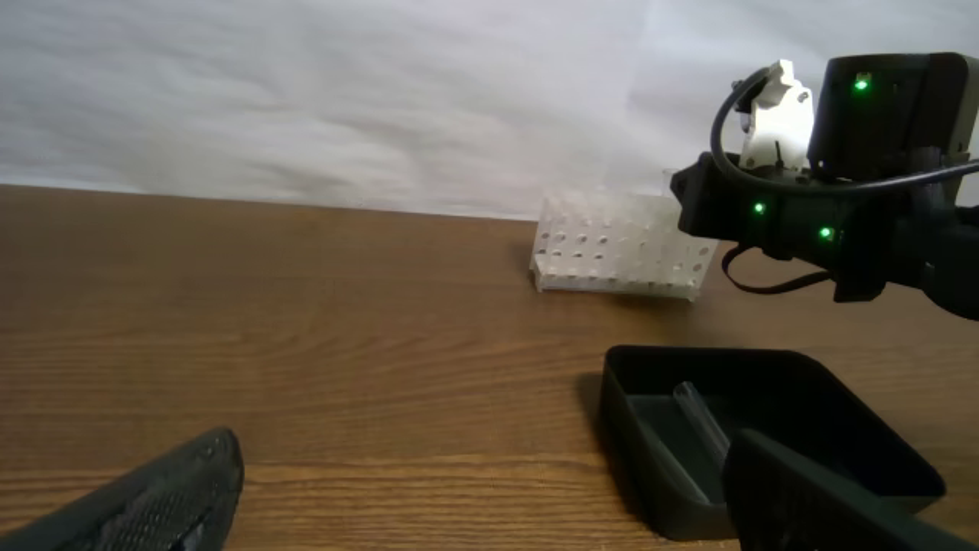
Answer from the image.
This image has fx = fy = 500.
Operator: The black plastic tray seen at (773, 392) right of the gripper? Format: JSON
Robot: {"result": true}
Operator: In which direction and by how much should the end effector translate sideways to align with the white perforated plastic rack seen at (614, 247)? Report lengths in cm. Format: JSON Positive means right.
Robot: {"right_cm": 10.8}
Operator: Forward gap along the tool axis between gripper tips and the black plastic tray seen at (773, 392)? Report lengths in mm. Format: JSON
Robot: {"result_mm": 257}
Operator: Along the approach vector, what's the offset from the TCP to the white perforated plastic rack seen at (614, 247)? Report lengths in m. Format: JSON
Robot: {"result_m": 0.387}
